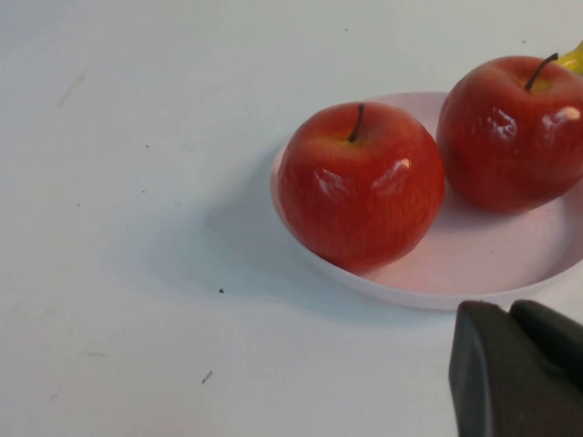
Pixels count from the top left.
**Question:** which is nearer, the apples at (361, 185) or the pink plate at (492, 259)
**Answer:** the apples

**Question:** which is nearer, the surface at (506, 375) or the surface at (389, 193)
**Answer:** the surface at (506, 375)

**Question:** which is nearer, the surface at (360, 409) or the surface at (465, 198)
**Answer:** the surface at (360, 409)

